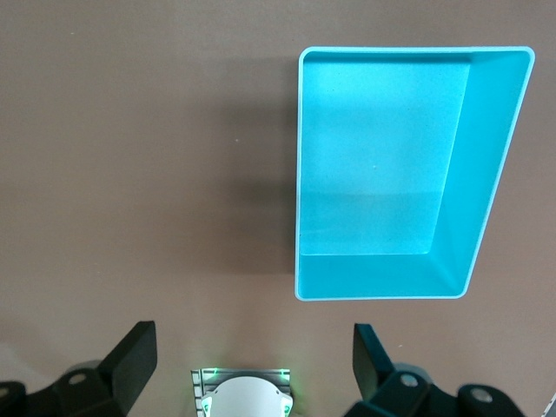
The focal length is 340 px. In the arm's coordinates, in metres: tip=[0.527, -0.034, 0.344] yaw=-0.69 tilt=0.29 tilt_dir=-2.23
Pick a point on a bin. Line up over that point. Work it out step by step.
Bin: pixel (486, 174)
Going straight down, the gripper lands at: (267, 155)
Offset right in the image ~ 0.269 m
Offset up in the image ~ -0.006 m
Image right, in the arm's axes = (cos(yaw), sin(yaw)) = (cos(-0.69), sin(-0.69)) = (0.771, -0.637)
Image up, in the arm's axes = (-sin(yaw), cos(yaw)) = (0.637, 0.771)
Move = offset right * image right + offset up * image up = 0.269 * (0.771, -0.637) + (-0.006) * (0.637, 0.771) = (0.204, -0.176) m
Target = tip + move = (0.527, -0.034) + (0.204, -0.176) = (0.731, -0.210) m
Distance to move = sqrt(0.204**2 + (-0.176)**2) = 0.269 m
Lined up already (within 0.02 m)? 0.269 >= 0.02, so no
